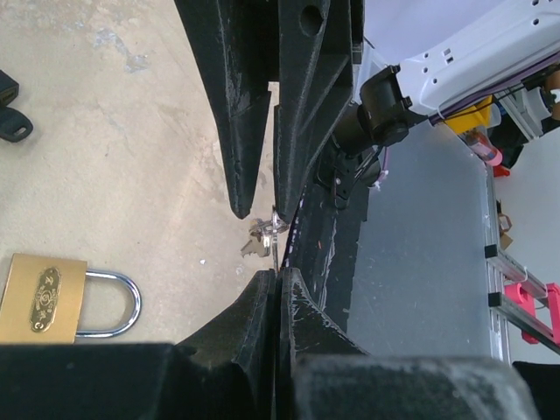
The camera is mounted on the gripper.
**depth from camera for point (227, 107)
Report lengths in millimetres.**
149 mm

**Estimate how far from the lens point (148, 337) is. Report lengths in millimetres.**
340 mm

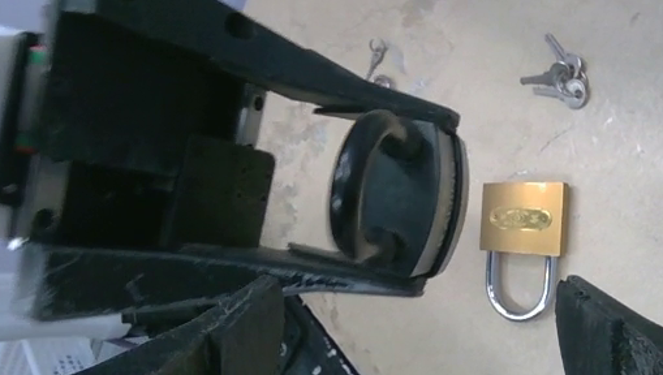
**depth from camera for point (457, 352)
Report lengths in millimetres.**
431 mm

**Estimate how far from the lens point (261, 166) is. Report lengths in millimetres.**
240 mm

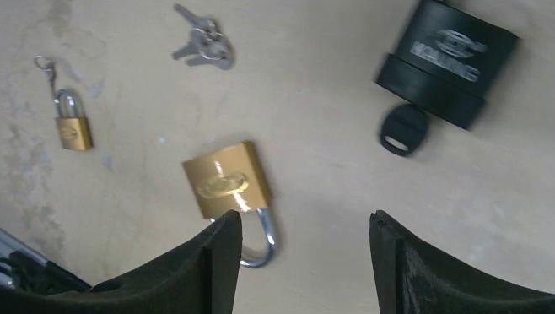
**depth from camera for point (554, 37)
Report lengths in millimetres.**
168 mm

**Estimate how far from the lens point (58, 273) is. Report lengths in millimetres.**
479 mm

